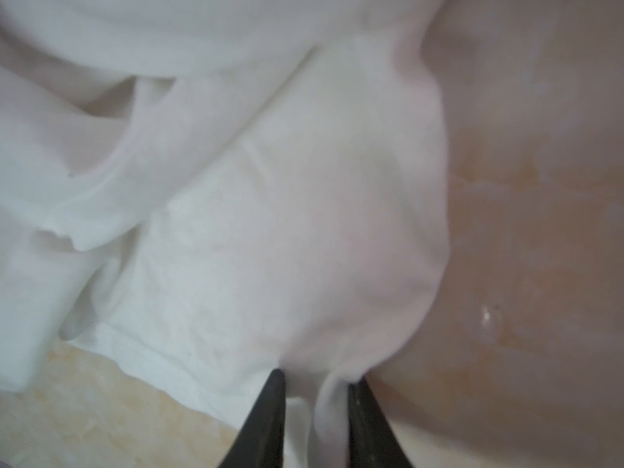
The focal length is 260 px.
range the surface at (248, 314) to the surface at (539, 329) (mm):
88
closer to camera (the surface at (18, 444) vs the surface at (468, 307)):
surface at (468, 307)
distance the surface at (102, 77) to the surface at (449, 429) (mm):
149
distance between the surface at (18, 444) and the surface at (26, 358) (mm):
199
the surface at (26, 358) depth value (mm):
96
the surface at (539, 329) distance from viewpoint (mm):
71
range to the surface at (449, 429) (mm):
87
